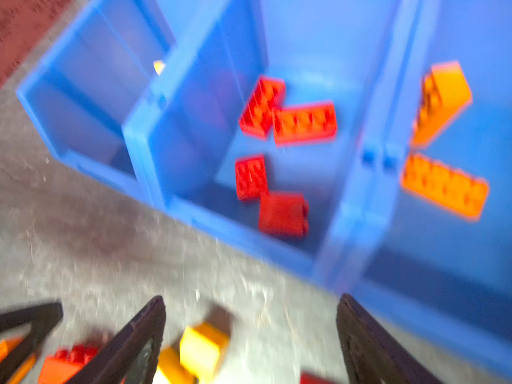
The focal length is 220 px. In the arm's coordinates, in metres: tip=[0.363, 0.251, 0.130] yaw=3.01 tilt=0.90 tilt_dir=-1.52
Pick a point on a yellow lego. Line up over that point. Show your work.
Yellow lego: pixel (204, 344)
Going straight down, the gripper lands at: (275, 297)
Gap right in the picture ≈ -0.055 m
Gap up in the picture ≈ -0.031 m
Picture right, in the arm's axes = (cos(yaw), sin(yaw)) = (cos(3.01), sin(3.01)) = (-0.991, 0.131)
Picture up, in the arm's axes = (-sin(yaw), cos(yaw)) = (-0.131, -0.991)
Move = gap right × picture right + gap up × picture up = -0.055 × (-0.991, 0.131) + (-0.031) × (-0.131, -0.991) = (0.059, 0.024) m
Target = tip + move = (0.363, 0.251) + (0.059, 0.024) = (0.422, 0.275) m
Length of the move = √(0.059² + 0.024²) = 0.064 m
Lined up before the move (within 0.02 m)? 0.064 ≥ 0.02, so no
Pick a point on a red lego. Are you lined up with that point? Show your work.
Red lego: pixel (267, 96)
Going straight down, the gripper lands at: (275, 297)
Gap right in the picture ≈ 0.006 m, after correcting for the viewing angle (in raw pixels, the point is left of the landing spot)
Gap up in the picture ≈ 0.197 m
Picture right, in the arm's axes = (cos(yaw), sin(yaw)) = (cos(3.01), sin(3.01)) = (-0.991, 0.131)
Picture up, in the arm's axes = (-sin(yaw), cos(yaw)) = (-0.131, -0.991)
Move = gap right × picture right + gap up × picture up = 0.006 × (-0.991, 0.131) + 0.197 × (-0.131, -0.991) = (-0.032, -0.194) m
Target = tip + move = (0.363, 0.251) + (-0.032, -0.194) = (0.331, 0.057) m
Length of the move = √((-0.032)² + (-0.194)²) = 0.197 m
Lined up (within 0.02 m)? 0.197 ≥ 0.02, so no
